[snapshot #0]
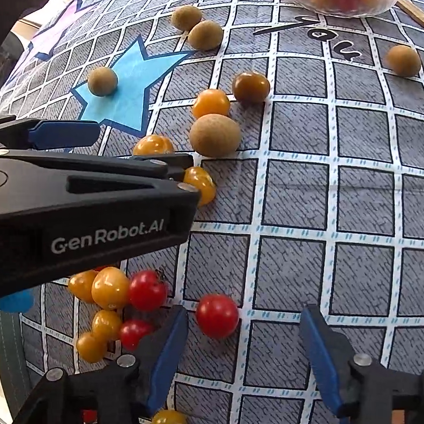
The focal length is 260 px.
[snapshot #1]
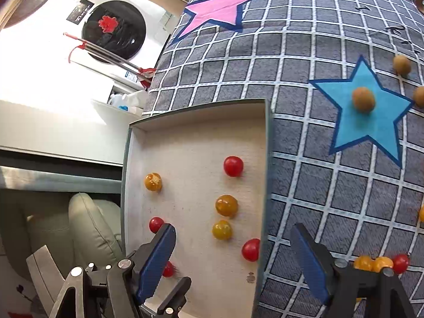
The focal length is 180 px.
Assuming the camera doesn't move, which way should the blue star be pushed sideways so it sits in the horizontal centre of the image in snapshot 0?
right
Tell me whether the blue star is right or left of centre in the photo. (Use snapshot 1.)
right
